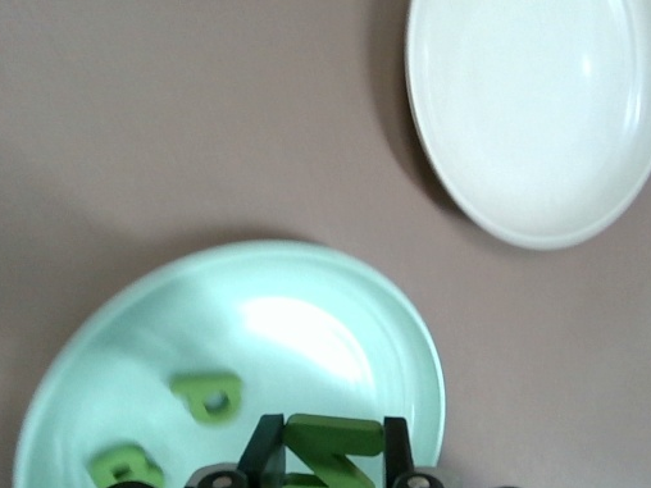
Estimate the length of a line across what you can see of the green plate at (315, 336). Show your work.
Real size ~ 17.7 cm
Edge pixels: (31, 405), (430, 337)
Apparent size = sqrt((430 - 31)**2 + (405 - 337)**2) = 405 px
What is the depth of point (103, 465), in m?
0.212
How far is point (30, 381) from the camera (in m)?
0.207
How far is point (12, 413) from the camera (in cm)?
20.7
